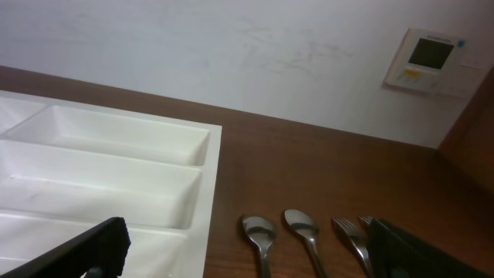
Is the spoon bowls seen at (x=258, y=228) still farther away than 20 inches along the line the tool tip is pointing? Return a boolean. False
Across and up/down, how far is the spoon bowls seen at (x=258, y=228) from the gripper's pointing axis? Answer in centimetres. 1.7 centimetres right; 16.0 centimetres down.
